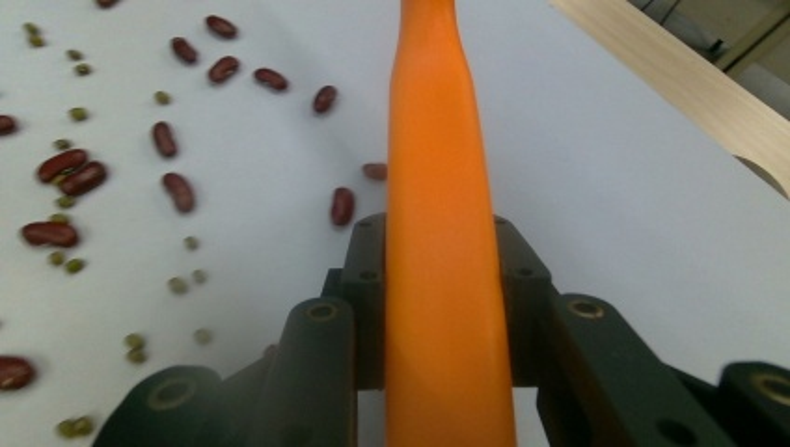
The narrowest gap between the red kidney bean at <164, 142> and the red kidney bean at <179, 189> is 10 mm.
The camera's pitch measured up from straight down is 29 degrees.
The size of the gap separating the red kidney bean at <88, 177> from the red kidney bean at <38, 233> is 12 mm.
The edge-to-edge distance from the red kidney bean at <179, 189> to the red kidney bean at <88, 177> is 20 mm.
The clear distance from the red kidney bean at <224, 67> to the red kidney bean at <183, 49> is 10 mm.
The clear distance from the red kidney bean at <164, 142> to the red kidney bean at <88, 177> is 18 mm.
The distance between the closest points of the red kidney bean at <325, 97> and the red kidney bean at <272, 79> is 14 mm.
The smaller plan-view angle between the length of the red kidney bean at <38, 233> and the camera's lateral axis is 4 degrees.
